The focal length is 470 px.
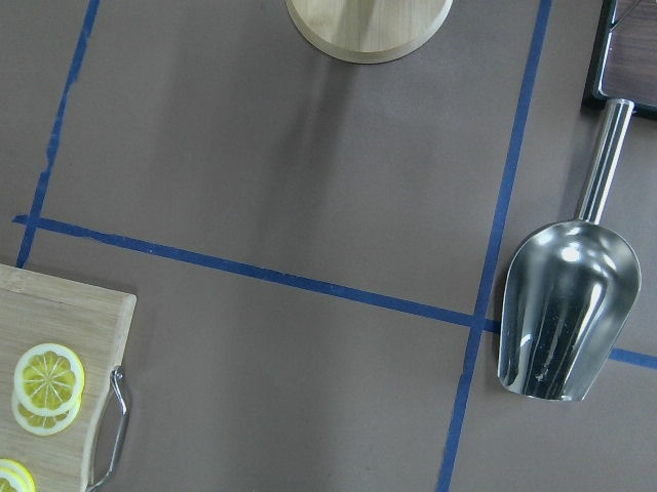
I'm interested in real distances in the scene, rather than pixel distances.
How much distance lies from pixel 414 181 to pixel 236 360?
0.216m

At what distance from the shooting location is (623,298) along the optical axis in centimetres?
35.4

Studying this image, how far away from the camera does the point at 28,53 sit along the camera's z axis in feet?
1.432

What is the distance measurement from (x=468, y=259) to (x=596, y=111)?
170 mm

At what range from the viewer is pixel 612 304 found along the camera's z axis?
35.6 cm

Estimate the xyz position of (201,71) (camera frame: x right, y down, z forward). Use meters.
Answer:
(-0.115, -0.156, 0.427)

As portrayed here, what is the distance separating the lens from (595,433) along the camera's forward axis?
388mm

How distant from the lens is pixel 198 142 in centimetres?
42.2

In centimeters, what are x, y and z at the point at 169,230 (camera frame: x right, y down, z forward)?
(-14.0, -1.3, 41.7)

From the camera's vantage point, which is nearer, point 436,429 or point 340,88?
point 436,429

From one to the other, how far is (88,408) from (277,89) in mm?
315

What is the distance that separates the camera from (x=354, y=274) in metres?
0.407

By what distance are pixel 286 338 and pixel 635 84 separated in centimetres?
36.3

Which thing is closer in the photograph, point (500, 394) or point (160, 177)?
point (500, 394)

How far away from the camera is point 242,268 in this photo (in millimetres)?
411

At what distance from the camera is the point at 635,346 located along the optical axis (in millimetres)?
392

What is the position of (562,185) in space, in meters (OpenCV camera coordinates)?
(0.198, -0.051, 0.404)

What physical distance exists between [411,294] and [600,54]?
258 mm

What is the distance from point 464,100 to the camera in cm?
41.4

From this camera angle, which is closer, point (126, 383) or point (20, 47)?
point (126, 383)

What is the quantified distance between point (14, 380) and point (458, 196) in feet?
1.317
